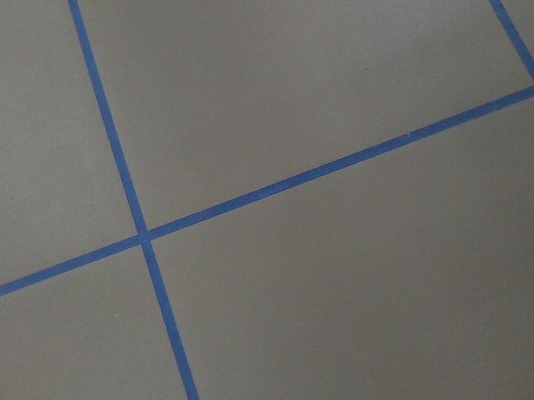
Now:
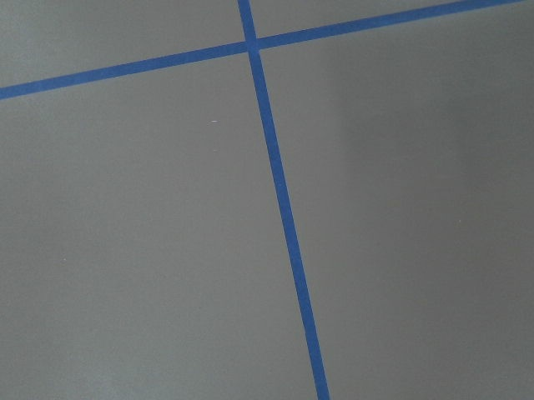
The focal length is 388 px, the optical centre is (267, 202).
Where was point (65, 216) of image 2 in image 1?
out of view
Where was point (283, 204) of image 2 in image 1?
[189, 387]
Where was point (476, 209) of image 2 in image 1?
[381, 368]
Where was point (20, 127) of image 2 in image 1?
out of view
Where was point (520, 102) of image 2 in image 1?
[407, 250]
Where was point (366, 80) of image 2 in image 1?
[252, 253]
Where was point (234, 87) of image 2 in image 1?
[132, 278]
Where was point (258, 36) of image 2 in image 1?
[148, 228]
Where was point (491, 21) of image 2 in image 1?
[363, 176]
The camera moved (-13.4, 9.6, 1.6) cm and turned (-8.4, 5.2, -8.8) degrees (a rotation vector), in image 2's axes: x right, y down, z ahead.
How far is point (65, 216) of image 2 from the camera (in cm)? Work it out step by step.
Match in image 1: out of view, so can't triangulate
Depth ≈ 33.3 cm
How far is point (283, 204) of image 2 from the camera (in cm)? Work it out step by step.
Match in image 1: (189, 387)
Lens distortion: small
Without the rotation = (189, 387) rotated by (8.4, -5.2, 8.8) degrees = (134, 309)
Shift in x = 134 − 283 = -149 px
Pixels from centre = 134 − 267 = -133 px
Depth = (focal length × move right − pixels from centre × move ahead) / shift = (388 × (-13.4) − (-133) × 1.6) / (-149) = (-5199.2 − (-212.8)) / (-149) = -4986.4 / (-149) = 33.5 cm
